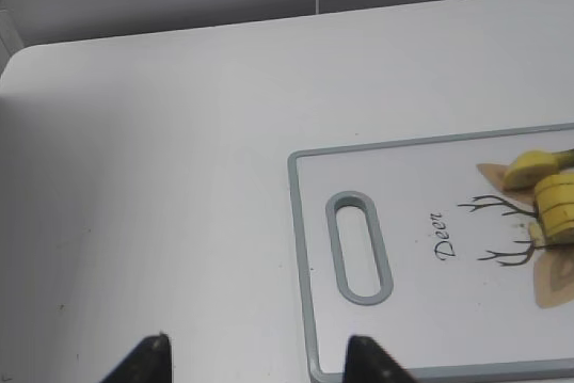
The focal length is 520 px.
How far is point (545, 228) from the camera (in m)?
0.378
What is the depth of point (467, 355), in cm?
34.0
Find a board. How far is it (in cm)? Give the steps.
Position in the image: (456, 315)
Opposite edges: (298, 273), (561, 250)
Size in the image = sqrt((561 - 298)^2 + (273 - 250)^2) = 264 px
Actual size: about 18.9 cm
Distance = focal length * actual size / size in the image = 520 * 18.9 / 264 = 37.2 cm
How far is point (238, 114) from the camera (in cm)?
53.0
